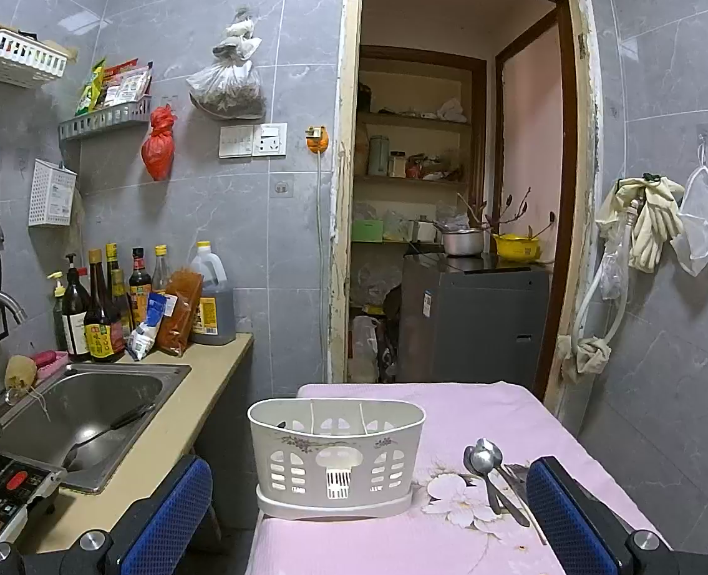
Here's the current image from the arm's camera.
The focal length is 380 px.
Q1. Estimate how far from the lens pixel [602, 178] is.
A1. 944 millimeters or so.

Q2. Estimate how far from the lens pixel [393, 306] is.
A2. 2006 millimeters or so.

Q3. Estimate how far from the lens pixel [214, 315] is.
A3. 881 millimeters or so.

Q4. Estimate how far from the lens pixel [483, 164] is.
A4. 2109 millimeters or so.

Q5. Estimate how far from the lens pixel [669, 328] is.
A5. 743 millimeters or so.

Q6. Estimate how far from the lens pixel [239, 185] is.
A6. 926 millimeters or so.

